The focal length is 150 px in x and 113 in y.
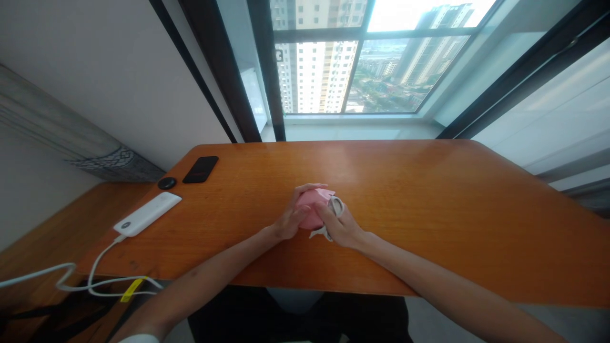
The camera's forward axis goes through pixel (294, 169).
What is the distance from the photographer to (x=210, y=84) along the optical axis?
1.611 feet

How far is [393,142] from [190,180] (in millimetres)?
837

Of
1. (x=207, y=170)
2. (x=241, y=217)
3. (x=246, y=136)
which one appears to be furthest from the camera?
(x=246, y=136)

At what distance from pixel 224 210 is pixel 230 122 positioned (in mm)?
484

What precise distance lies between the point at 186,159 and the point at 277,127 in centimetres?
44.6

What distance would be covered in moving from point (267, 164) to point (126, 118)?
1.208 metres

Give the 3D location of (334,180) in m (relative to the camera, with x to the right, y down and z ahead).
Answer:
(0.126, 0.048, 0.468)

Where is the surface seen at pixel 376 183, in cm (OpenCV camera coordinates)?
(24.8, 5.6, 45.0)

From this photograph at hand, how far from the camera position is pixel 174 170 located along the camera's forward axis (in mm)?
564

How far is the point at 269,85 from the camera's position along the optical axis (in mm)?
569

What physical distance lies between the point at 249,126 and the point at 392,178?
26.24 inches

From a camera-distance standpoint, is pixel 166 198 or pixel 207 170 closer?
pixel 166 198

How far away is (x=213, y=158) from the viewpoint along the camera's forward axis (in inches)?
23.48

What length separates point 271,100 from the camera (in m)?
0.615

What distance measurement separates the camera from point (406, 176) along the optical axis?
46.4cm

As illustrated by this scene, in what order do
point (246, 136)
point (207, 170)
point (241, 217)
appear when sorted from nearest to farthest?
1. point (241, 217)
2. point (207, 170)
3. point (246, 136)

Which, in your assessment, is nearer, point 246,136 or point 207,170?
point 207,170

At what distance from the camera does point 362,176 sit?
0.473 metres

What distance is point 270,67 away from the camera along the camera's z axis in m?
0.534

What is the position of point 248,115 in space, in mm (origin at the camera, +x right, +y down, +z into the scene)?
(-215, -324, 669)

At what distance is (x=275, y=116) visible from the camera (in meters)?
0.676

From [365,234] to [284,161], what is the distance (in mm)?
382
